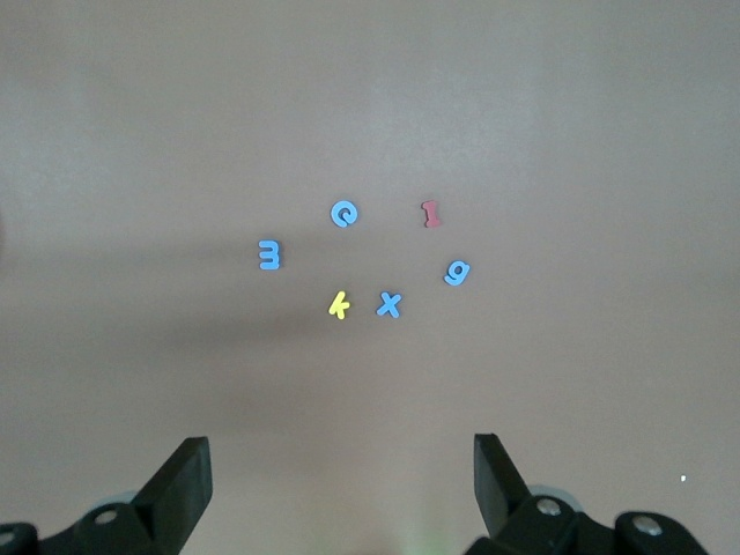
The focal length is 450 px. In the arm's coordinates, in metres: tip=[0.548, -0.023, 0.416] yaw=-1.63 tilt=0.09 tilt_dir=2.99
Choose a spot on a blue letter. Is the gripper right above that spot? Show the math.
Blue letter: pixel (458, 271)
Going straight down, the gripper lands at: (363, 259)
Offset right in the picture: about 0.123 m
Offset up in the picture: about -0.017 m
Picture right, in the arm's axes = (cos(yaw), sin(yaw)) = (cos(-1.63), sin(-1.63)) = (-0.059, -0.998)
Picture up, in the arm's axes = (-sin(yaw), cos(yaw)) = (0.998, -0.059)
Move = offset right * picture right + offset up * picture up = 0.123 * (-0.059, -0.998) + (-0.017) * (0.998, -0.059) = (-0.024, -0.122) m
Target = tip + move = (0.548, -0.023) + (-0.024, -0.122) = (0.524, -0.145) m
Length of the move = sqrt((-0.024)^2 + (-0.122)^2) = 0.124 m
Lined up (within 0.02 m)? 0.124 >= 0.02, so no
